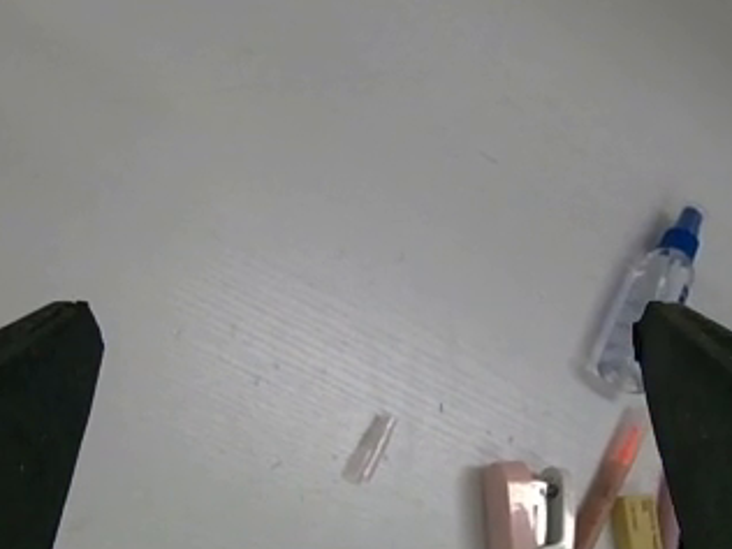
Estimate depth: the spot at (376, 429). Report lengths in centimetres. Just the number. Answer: 44.0
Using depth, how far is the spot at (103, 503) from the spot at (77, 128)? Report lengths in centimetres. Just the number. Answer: 16.5
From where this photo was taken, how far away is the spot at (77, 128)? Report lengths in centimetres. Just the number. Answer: 41.4
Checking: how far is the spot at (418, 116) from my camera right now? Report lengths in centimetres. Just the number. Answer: 49.7
